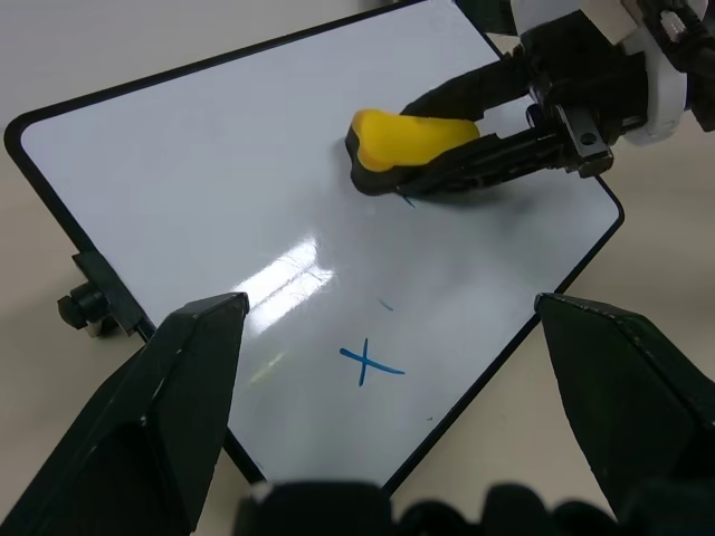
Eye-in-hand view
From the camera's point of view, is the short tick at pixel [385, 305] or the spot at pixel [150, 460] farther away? The short tick at pixel [385, 305].
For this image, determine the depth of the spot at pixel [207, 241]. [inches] 6.9 inches.
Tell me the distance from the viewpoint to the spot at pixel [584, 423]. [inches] 3.3 inches.
